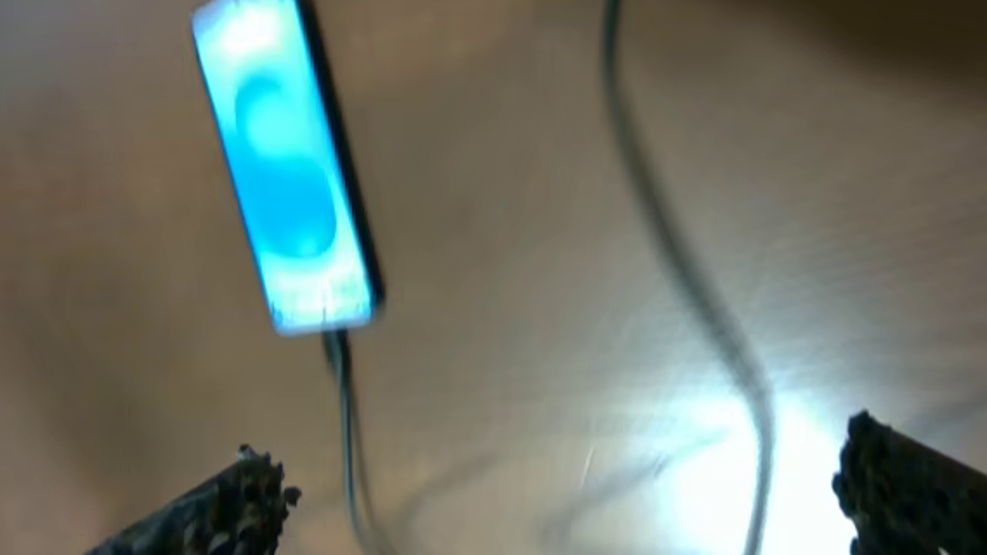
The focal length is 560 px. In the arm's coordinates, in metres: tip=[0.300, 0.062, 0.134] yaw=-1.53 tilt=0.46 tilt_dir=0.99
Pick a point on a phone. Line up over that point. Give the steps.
Phone: at (255, 32)
Going straight down, the gripper lands at: (675, 316)
Gap right in the picture ≈ -0.200 m
Gap up in the picture ≈ 0.125 m
Picture right, in the arm's axes = (cos(yaw), sin(yaw)) = (cos(-1.53), sin(-1.53)) = (0.041, -0.999)
Picture up, in the arm's axes = (-sin(yaw), cos(yaw)) = (0.999, 0.041)
Move = gap right × picture right + gap up × picture up = -0.200 × (0.041, -0.999) + 0.125 × (0.999, 0.041) = (0.117, 0.205) m
New position = tip + move = (0.300, 0.062) + (0.117, 0.205) = (0.417, 0.267) m
Distance to move = √(0.117² + 0.205²) = 0.236 m
Already lined up (within 0.02 m)? 0.236 ≥ 0.02, so no
